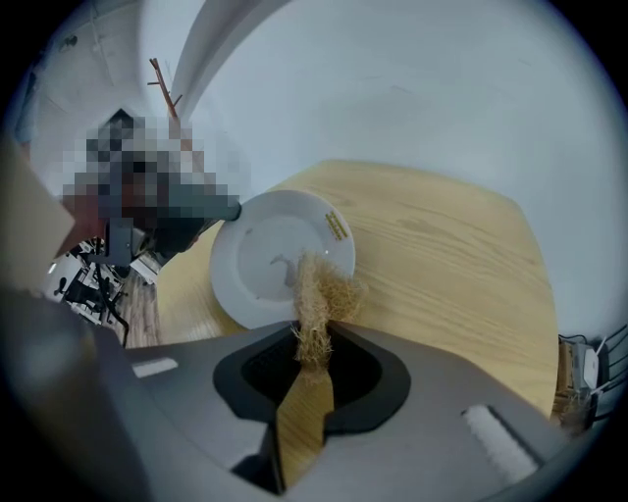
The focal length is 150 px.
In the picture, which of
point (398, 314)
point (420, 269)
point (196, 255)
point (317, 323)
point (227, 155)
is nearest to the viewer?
point (317, 323)

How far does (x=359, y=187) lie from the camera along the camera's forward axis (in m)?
0.286

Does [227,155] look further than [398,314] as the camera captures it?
Yes

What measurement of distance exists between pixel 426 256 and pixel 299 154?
566mm

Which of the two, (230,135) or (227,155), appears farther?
(227,155)

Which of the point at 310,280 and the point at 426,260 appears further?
the point at 426,260

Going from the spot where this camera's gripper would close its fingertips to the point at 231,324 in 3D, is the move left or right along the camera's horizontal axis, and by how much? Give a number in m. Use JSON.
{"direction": "left", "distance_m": 0.086}

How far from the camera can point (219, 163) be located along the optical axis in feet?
3.387

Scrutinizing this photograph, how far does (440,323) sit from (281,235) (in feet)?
0.601

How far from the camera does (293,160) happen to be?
22.18 inches

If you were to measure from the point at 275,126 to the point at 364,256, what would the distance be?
0.633 m

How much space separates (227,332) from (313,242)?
13.9cm

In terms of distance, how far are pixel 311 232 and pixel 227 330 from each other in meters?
0.145

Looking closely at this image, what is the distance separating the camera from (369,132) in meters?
0.326

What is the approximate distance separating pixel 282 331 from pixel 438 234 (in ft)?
0.706

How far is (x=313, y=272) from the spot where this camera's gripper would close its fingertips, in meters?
0.036

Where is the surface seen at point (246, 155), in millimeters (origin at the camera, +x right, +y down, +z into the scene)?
(-397, -545, 737)

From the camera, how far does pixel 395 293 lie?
0.132 m

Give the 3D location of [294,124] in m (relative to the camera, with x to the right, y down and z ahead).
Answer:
(-0.071, -0.446, 0.435)

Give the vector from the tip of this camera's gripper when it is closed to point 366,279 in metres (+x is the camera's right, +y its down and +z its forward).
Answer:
(0.061, -0.020, 0.043)

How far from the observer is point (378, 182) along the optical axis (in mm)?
287

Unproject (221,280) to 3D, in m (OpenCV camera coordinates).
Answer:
(-0.107, 0.037, 0.152)

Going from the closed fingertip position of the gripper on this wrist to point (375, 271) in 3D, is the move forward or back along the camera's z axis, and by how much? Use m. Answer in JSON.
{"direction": "forward", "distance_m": 0.048}

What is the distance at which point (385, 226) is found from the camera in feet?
0.643

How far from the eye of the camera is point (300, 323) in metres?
0.095

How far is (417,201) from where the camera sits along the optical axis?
0.221 m

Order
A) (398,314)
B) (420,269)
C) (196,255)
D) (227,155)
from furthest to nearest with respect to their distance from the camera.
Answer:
(227,155) > (196,255) > (420,269) > (398,314)
